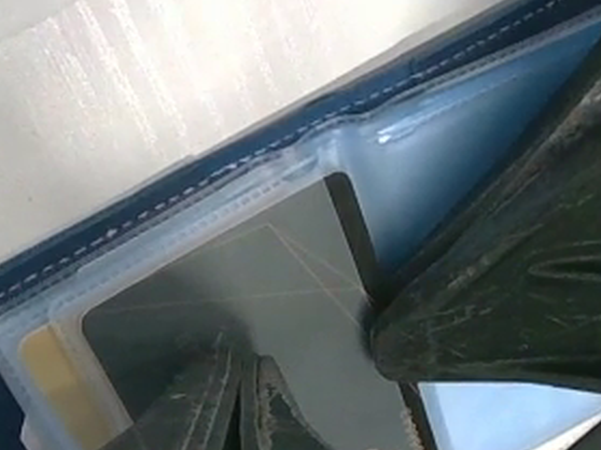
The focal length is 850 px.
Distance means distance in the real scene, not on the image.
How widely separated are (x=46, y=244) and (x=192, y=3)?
0.149ft

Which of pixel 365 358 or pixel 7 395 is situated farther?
pixel 365 358

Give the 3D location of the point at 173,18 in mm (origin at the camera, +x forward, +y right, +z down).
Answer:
(135, -20, -33)

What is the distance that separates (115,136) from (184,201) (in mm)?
17

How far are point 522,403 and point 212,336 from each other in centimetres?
8.2

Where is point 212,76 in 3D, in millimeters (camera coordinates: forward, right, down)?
(142, -15, -25)

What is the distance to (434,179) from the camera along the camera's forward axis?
16.2 centimetres

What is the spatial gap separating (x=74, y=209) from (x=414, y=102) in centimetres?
6.5

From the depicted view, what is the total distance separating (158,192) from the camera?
5.67 inches

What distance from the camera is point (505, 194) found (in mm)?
150

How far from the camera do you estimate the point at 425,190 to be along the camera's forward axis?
0.16 m

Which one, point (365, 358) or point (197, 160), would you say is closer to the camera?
point (197, 160)

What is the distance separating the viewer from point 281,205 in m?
0.15

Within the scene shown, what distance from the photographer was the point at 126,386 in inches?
5.77

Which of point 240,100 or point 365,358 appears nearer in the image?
point 240,100

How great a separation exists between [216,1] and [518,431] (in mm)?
122

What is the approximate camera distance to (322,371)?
166mm

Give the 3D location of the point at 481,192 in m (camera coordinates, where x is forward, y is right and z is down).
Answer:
(0.159, 0.034, -0.006)

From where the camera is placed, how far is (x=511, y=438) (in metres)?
0.20

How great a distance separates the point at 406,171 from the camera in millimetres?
158

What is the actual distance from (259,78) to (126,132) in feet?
0.08
